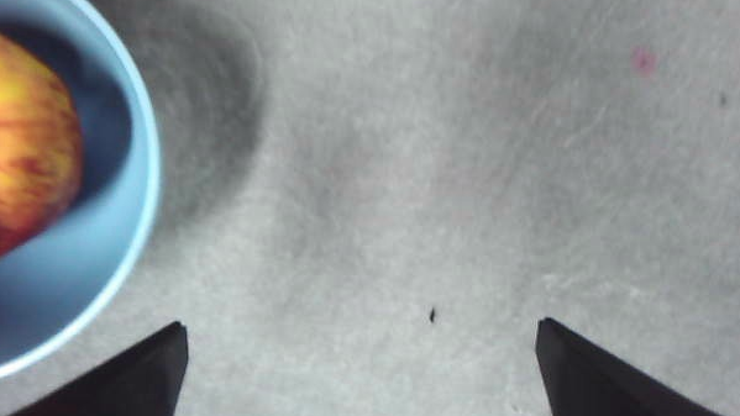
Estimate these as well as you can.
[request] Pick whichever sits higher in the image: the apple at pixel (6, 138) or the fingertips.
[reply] The apple at pixel (6, 138).
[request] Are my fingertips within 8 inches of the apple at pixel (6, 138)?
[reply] Yes.
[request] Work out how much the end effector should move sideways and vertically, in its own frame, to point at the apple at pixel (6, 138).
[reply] Left 3.6 inches and up 1.4 inches.
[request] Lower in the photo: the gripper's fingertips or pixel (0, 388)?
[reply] Pixel (0, 388).
